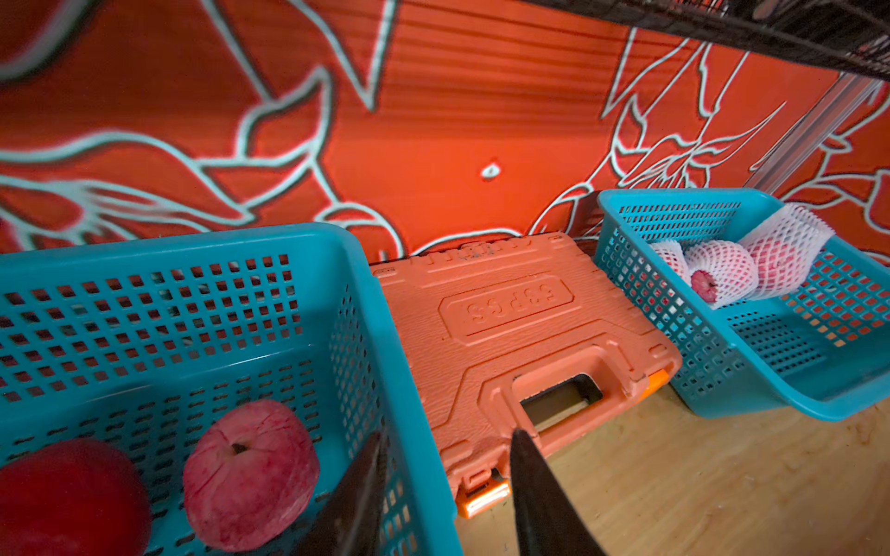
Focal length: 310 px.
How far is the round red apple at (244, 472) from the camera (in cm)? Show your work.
Actual size ~ 6.7 cm
Endpoints: (213, 425), (283, 530)
Size in pixels = sqrt((283 - 213)**2 + (530 - 425)**2) = 126 px
Distance from the camera = focal length * actual size / size in pixels = 310 * 6.7 / 126 = 16.5 cm
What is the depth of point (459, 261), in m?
0.32
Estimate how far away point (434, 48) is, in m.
0.21
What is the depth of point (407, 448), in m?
0.15
